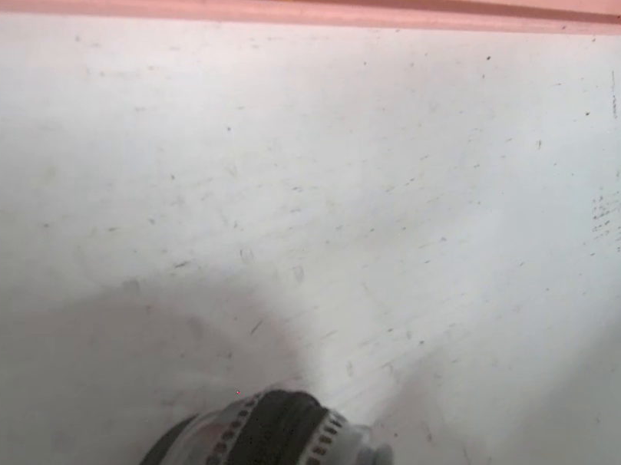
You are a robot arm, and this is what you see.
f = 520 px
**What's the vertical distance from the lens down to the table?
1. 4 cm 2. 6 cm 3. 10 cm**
3

